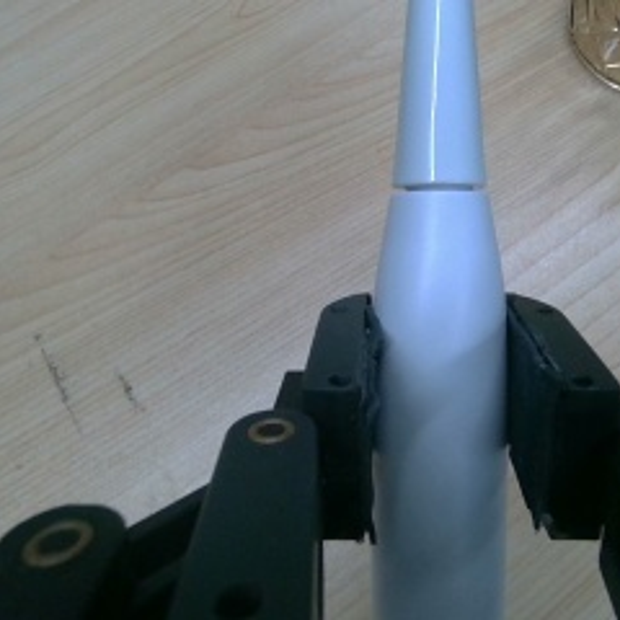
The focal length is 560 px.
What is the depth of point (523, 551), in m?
0.178
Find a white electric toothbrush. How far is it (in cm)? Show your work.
Position in the image: (437, 564)
Edge pixels: (375, 309), (502, 309)
Span in pixels = 502 - 375 = 127 px
Real span ≈ 2.1 cm
Distance from the camera = focal length * real span / span in pixels = 560 * 2.1 / 127 = 9.3 cm
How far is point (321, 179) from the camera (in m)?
0.219
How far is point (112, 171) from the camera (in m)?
0.225
